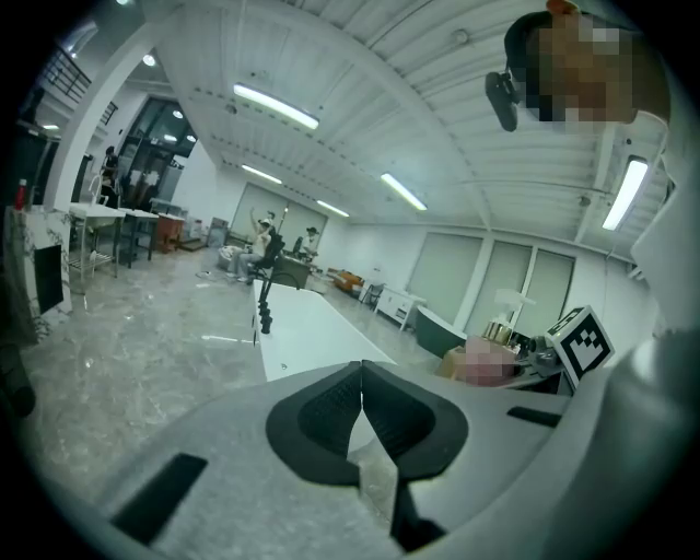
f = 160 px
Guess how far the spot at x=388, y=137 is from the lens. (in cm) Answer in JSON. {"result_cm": 192.7}
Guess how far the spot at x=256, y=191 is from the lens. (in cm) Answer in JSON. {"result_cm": 503.0}
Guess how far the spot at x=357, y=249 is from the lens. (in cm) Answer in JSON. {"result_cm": 606.4}
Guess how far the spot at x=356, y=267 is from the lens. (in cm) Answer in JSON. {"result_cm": 593.4}
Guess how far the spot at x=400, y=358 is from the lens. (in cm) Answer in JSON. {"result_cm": 227.6}
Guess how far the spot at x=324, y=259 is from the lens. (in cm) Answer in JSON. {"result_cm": 584.4}
